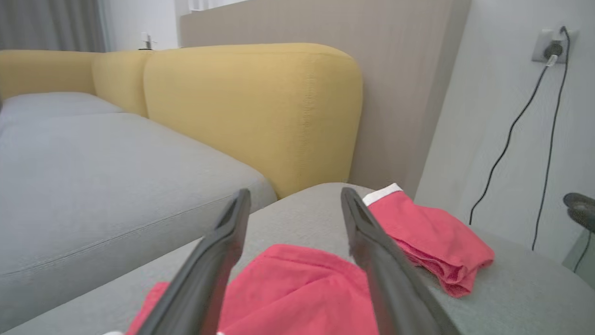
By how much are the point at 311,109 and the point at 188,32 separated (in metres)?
1.264

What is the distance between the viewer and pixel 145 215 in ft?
1.346

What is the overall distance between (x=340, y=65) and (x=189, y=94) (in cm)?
61.4

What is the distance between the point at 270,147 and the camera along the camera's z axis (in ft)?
2.182

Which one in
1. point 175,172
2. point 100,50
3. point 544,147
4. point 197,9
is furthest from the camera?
point 100,50

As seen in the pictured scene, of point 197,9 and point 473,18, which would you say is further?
point 197,9

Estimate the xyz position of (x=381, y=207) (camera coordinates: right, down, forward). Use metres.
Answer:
(0.116, 0.056, 0.324)

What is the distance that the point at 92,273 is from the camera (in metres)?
0.330

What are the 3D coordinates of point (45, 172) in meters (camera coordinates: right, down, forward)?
(-0.557, 0.010, 0.484)

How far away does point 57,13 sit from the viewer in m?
2.204

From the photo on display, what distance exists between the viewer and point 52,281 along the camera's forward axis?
0.978 ft

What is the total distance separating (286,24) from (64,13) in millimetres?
2861

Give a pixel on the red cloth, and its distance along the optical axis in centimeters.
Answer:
(294, 287), 21.6 centimeters

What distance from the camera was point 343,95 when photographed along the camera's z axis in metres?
0.656

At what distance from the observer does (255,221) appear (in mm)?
384

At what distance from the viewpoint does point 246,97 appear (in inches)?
27.26

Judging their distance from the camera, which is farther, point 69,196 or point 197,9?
point 197,9

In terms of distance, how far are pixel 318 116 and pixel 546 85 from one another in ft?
2.008

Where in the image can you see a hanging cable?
(511,129)
